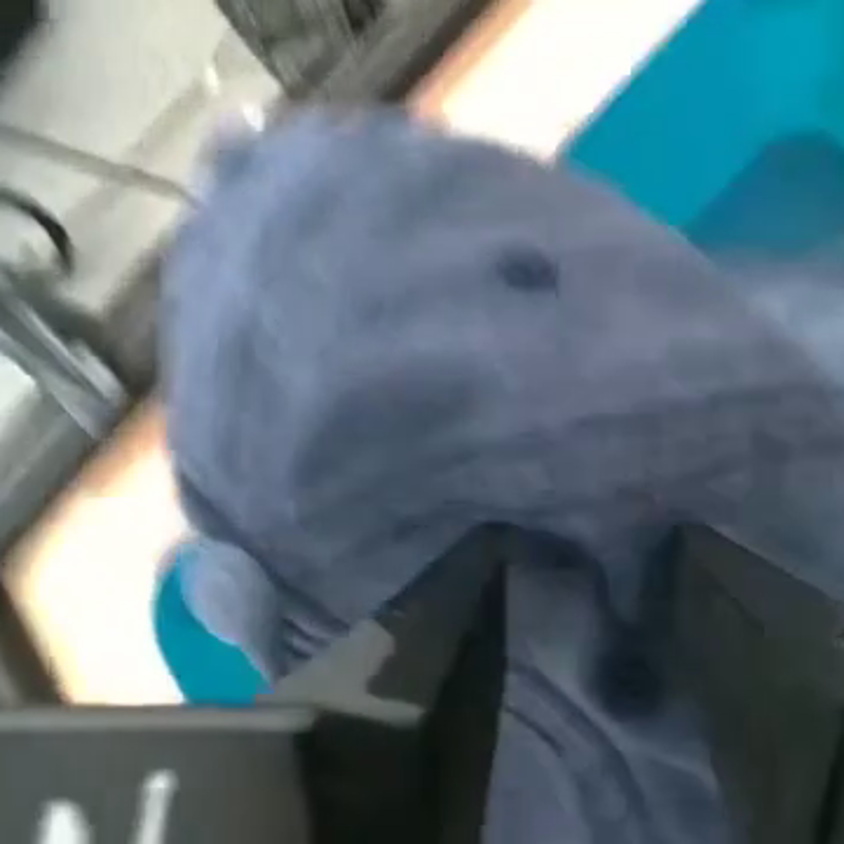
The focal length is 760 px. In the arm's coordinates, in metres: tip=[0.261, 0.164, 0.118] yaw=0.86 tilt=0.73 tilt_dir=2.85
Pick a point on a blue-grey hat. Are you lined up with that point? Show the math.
Blue-grey hat: at (519, 352)
Spot straight below the gripper: (594, 561)
Gap right in the image ≈ -0.004 m
Gap up in the image ≈ 0.027 m
Image right, in the arm's axes = (cos(yaw), sin(yaw)) = (cos(0.86), sin(0.86)) = (0.652, 0.758)
Image up, in the arm's axes = (-sin(yaw), cos(yaw)) = (-0.758, 0.652)
Move = gap right · image right + gap up · image up = -0.004 · (0.652, 0.758) + 0.027 · (-0.758, 0.652) = (-0.023, 0.015) m
Goal = tip + move = (0.261, 0.164) + (-0.023, 0.015) = (0.238, 0.179) m
Length of the move = √((-0.023)² + 0.015²) = 0.027 m
Lined up (within 0.02 m)? 0.027 ≥ 0.02, so no
